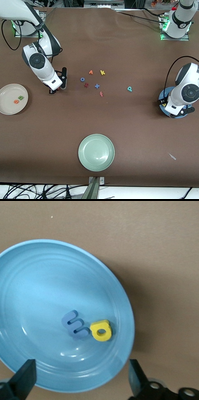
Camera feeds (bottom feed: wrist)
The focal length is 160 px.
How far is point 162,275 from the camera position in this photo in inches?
7.06

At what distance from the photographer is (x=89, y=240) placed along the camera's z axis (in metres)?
0.179

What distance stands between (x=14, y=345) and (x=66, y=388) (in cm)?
9.6

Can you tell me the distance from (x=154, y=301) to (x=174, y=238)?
0.229 feet

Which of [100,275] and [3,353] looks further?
[3,353]

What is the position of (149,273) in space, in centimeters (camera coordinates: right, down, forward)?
(5.6, -3.0, 18.1)

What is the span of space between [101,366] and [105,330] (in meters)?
0.052

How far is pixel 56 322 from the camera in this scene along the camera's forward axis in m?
0.213

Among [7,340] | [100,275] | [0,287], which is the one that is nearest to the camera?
[100,275]

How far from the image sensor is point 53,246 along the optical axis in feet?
0.548

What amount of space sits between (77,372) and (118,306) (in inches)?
4.47

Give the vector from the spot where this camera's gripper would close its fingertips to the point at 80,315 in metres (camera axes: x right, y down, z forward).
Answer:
(-0.007, -0.044, 0.041)

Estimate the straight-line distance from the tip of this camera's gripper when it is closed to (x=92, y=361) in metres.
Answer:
0.057

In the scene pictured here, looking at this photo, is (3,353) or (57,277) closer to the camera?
(57,277)

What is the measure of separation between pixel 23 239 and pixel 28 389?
0.535 feet

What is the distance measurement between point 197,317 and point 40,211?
215mm

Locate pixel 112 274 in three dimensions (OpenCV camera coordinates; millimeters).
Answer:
(12, -26, 160)

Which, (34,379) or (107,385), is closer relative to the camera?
(34,379)

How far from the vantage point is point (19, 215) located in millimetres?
182

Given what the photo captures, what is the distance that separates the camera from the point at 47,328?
21.7 centimetres

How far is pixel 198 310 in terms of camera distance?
7.27 inches

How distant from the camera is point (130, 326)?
6.94 inches

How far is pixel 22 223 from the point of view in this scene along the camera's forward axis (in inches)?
7.27

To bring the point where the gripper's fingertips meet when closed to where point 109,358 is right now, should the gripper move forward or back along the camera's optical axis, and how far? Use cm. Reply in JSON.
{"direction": "forward", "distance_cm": 4.2}

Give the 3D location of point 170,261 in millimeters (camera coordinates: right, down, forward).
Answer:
(76, -41, 174)

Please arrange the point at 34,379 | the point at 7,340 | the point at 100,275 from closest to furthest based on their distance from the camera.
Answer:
the point at 34,379, the point at 100,275, the point at 7,340

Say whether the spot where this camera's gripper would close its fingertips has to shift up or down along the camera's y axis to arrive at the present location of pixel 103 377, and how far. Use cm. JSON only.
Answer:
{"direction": "down", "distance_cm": 3.4}
